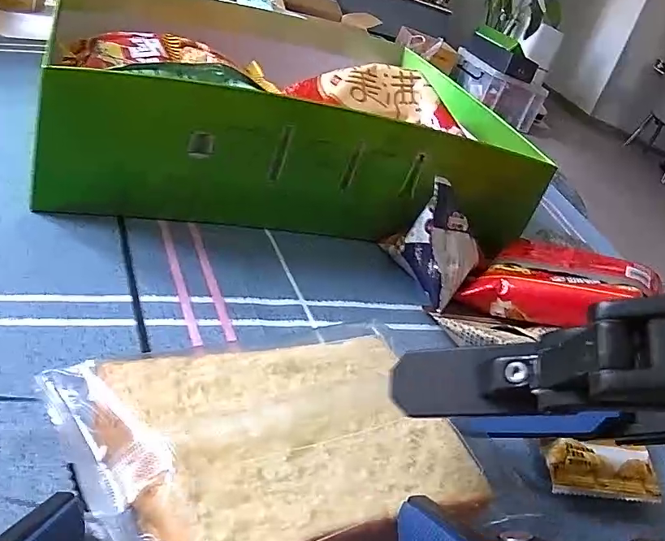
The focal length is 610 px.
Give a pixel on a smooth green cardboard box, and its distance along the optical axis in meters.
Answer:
[238,160], 0.260 meters

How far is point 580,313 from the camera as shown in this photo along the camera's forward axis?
0.26m

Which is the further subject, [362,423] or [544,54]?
[544,54]

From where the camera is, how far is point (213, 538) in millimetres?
125

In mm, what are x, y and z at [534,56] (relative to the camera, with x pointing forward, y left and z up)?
(2932, -1077, 1134)

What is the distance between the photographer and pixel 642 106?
416.5cm

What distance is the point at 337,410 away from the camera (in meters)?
0.17

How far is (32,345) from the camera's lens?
180 mm

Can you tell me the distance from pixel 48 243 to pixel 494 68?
9.001ft

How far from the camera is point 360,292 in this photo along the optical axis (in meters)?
0.27

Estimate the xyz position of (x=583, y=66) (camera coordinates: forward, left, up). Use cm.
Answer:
(402.4, -186.3, 152.9)

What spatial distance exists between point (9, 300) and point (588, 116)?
4.62 meters

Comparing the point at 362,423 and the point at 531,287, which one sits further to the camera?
the point at 531,287

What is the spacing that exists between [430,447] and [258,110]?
153 mm

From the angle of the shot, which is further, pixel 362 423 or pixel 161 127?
pixel 161 127

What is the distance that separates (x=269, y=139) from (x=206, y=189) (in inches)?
1.40

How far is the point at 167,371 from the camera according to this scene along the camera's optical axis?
0.16m

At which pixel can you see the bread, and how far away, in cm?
[278,460], 14.8 cm

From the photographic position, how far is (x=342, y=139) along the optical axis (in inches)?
10.67
